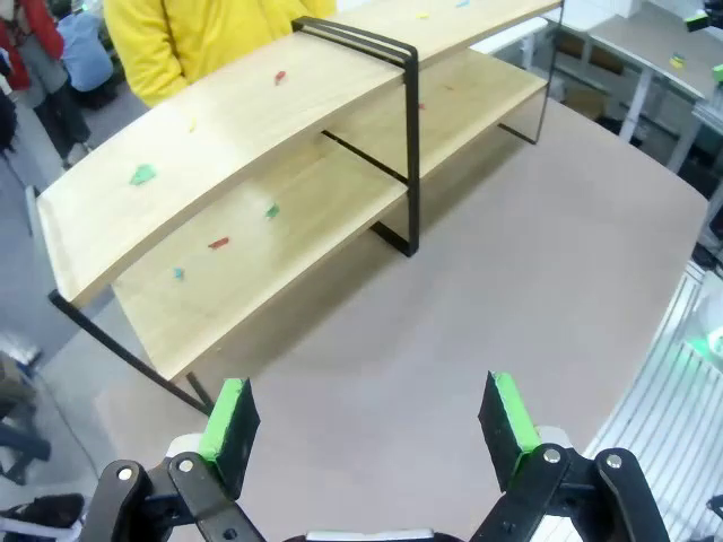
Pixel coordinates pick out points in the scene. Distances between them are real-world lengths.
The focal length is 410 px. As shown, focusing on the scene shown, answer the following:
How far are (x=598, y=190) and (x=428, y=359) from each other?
1.658ft

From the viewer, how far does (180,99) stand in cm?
41.6

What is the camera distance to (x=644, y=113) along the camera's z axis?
216.0 centimetres

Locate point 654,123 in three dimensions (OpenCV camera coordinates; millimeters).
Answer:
(2004, -1055, 2162)

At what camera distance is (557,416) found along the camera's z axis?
51.3cm

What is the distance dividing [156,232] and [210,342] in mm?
178

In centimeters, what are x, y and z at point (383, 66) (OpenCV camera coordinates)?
(2.3, -22.7, 40.1)

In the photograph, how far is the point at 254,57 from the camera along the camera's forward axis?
448 millimetres

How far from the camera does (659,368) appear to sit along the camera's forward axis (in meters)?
0.65

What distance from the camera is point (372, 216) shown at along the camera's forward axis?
52.3cm

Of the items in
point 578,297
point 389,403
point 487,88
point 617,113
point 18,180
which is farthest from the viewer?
point 617,113

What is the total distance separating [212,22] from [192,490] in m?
0.83

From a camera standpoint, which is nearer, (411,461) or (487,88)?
(411,461)

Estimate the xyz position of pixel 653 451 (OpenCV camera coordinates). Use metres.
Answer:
(0.537, 0.320, 0.571)

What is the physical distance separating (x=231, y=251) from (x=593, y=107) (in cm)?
241.4

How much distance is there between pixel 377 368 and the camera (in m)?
0.58

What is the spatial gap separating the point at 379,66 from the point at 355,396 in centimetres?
42.7

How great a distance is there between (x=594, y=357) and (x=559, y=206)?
0.30 m

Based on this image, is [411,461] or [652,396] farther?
[652,396]

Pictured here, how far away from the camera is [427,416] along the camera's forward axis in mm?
535

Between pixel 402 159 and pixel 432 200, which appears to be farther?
pixel 432 200

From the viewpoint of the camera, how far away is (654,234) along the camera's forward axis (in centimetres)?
65.8

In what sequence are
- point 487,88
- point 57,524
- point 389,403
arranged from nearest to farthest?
point 389,403, point 487,88, point 57,524
